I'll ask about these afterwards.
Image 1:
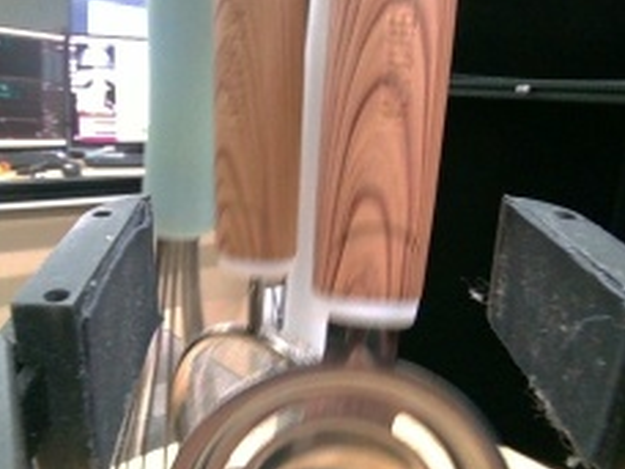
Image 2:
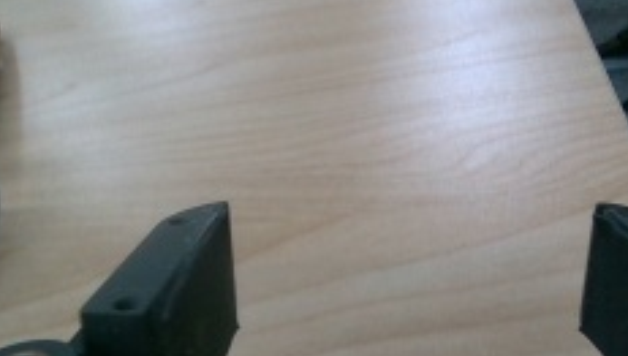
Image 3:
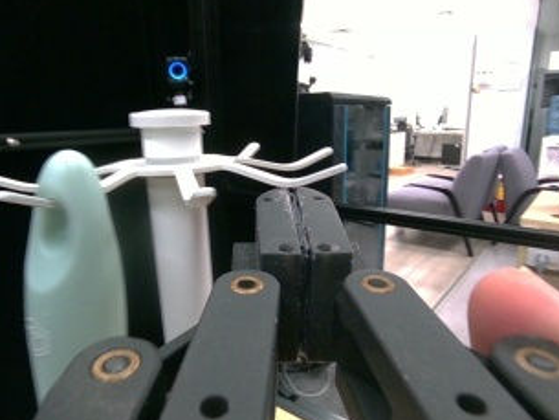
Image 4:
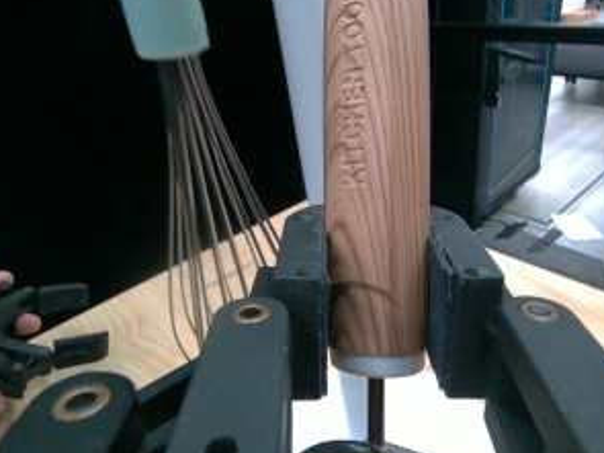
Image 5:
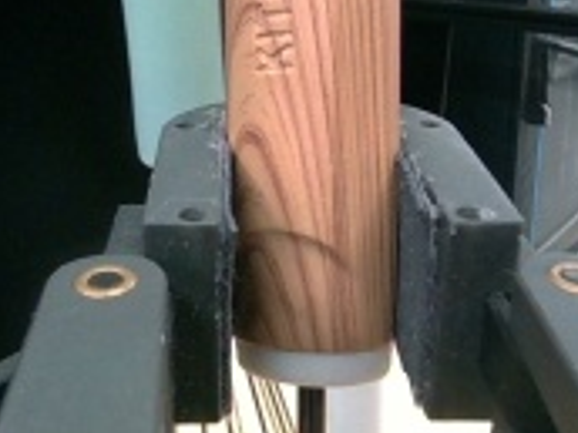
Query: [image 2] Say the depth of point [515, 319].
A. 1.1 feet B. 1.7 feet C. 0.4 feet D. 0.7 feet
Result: C
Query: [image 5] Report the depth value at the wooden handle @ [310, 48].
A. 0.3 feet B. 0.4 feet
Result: A
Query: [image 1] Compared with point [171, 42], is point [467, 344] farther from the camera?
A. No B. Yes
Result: B
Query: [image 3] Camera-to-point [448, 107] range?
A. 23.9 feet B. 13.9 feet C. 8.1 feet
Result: B
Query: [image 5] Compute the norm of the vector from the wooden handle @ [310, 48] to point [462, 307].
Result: 0.1 feet
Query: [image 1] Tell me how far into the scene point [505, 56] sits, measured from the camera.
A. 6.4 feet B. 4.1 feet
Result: B
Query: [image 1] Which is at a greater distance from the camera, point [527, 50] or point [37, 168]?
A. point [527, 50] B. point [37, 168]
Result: B
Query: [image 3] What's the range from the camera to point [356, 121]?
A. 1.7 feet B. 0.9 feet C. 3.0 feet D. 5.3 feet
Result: D
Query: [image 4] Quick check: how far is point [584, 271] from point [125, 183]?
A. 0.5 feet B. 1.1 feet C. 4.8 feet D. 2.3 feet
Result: C
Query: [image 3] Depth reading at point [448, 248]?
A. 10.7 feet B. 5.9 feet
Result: A
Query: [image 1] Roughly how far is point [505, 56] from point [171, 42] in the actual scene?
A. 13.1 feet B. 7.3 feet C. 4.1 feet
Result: C
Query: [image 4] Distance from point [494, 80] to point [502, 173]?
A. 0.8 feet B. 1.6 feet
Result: B
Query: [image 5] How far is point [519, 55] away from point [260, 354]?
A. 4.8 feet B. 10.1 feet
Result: A
